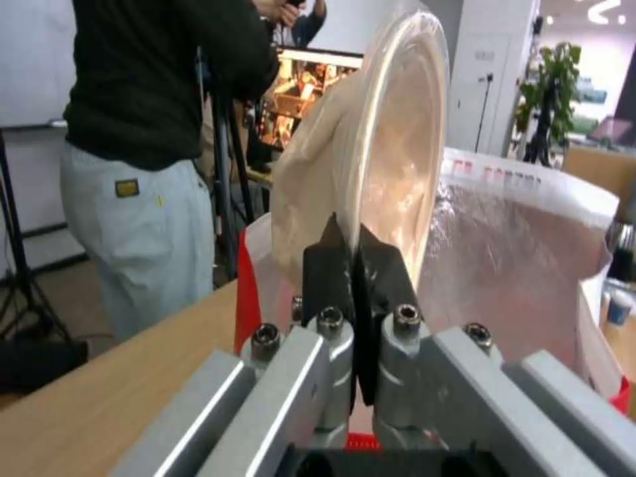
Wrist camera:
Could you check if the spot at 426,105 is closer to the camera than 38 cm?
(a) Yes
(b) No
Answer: a
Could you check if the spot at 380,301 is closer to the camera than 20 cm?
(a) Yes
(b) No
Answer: a
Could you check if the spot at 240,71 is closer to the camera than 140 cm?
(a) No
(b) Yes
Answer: b
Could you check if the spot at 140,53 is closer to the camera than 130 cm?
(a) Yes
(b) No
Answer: a
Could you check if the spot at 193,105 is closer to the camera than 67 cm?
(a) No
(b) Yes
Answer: a
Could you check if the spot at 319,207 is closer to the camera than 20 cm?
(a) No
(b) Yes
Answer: b
